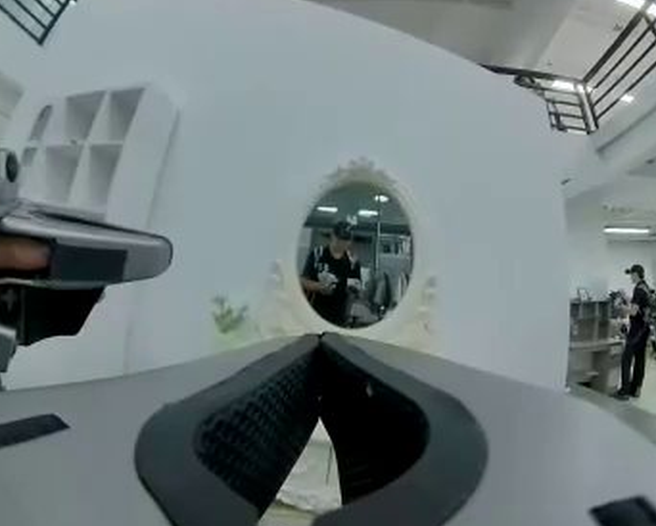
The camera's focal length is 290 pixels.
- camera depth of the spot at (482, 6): 3.366 meters
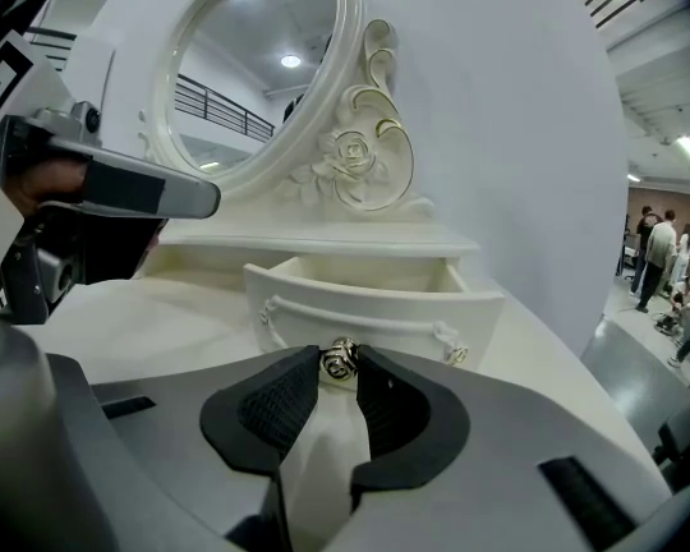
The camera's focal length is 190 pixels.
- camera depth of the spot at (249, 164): 0.254 meters
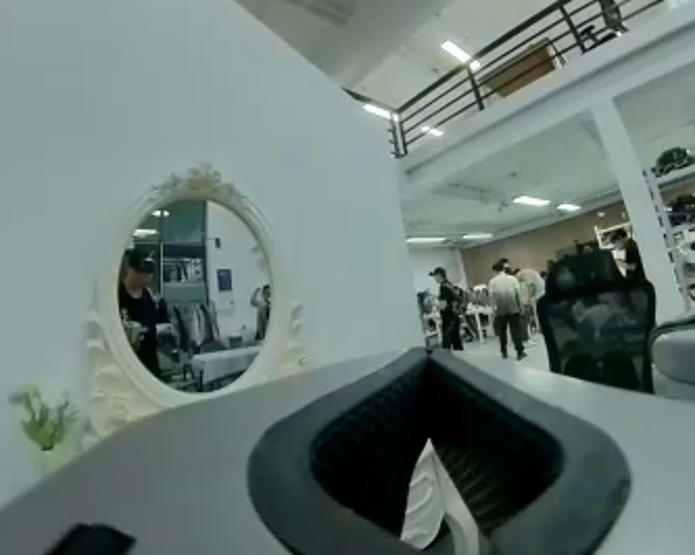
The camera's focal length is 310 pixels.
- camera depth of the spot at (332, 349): 1.135 meters
